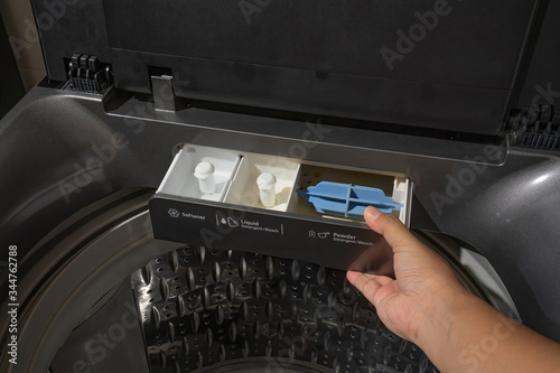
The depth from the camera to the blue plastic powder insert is 0.81 meters.
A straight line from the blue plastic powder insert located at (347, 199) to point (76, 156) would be 0.27 meters long.
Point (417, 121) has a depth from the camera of 0.81 meters.
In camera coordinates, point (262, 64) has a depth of 0.80 meters.
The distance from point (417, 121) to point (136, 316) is 0.42 meters.
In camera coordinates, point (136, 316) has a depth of 1.04 meters.
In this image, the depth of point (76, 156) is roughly 0.88 meters.
